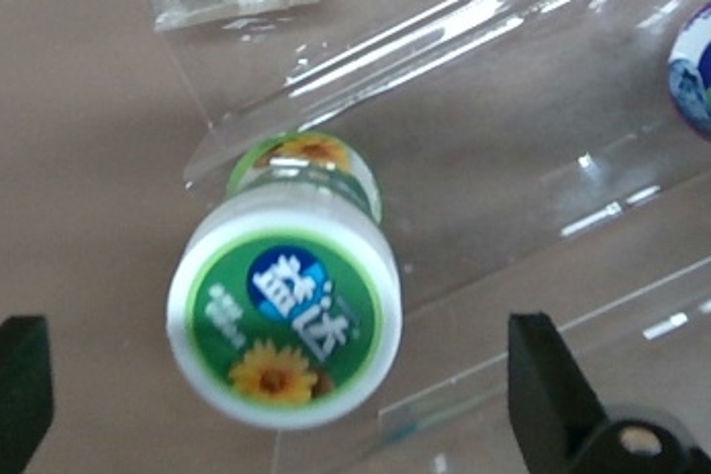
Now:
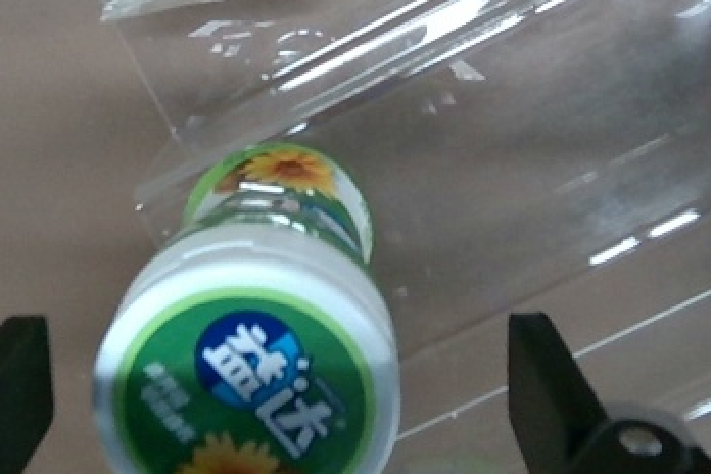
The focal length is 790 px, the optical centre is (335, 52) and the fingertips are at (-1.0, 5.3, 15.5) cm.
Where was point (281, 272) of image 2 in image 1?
[311, 218]
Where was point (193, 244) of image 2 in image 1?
[240, 200]
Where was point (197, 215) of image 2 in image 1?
[240, 185]
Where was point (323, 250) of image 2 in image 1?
[343, 204]
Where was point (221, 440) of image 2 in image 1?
[265, 345]
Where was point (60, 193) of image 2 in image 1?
[110, 182]
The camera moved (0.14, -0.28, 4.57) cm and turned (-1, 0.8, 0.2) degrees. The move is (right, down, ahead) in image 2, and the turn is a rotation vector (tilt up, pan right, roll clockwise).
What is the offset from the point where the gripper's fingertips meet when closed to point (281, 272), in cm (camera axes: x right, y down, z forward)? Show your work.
In image 1: (311, 218)
Lens distortion: small
Without the rotation = (311, 218) rotated by (1, -0.8, -0.2) degrees = (301, 204)
Shift in y = 204 - 272 = -68 px
Pixels from centre = 204 - 52 = 152 px
Depth = (focal length × move down - pixels from centre × move ahead) / shift = (790 × (-0.28) - 152 × 4.57) / (-68) = (-221.2 - 694.64) / (-68) = -915.84 / (-68) = 13.5 cm
Right of the camera = (x - centre x) × depth / focal length = (281 - 335) × 13.5 / 790 = -0.9 cm
Down from the camera = (y - centre y) × depth / focal length = (272 - 52) × 13.5 / 790 = 3.8 cm
From the fingertips = (right, down, depth) - fingertips = (-0.9, 3.8, 13.5) - (-1.0, 5.3, 15.5) = (0.1, -1.5, -2.0) cm
Between the fingers? maybe
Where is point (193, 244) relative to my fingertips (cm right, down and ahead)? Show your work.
In image 1: (240, 200)
Lens distortion: small
Without the rotation = (240, 200) rotated by (1, -0.8, -0.2) degrees = (230, 186)
Shift in y = 186 - 244 = -58 px
Pixels from centre = 186 - 52 = 134 px
Depth = (focal length × move down - pixels from centre × move ahead) / shift = (790 × (-0.28) - 134 × 4.57) / (-58) = (-221.2 - 612.38) / (-58) = -833.58 / (-58) = 14.4 cm
Right of the camera = (x - centre x) × depth / focal length = (193 - 335) × 14.4 / 790 = -2.6 cm
Down from the camera = (y - centre y) × depth / focal length = (244 - 52) × 14.4 / 790 = 3.5 cm
From the fingertips = (right, down, depth) - fingertips = (-2.6, 3.5, 14.4) - (-1.0, 5.3, 15.5) = (-1.6, -1.8, -1.1) cm
Between the fingers? no
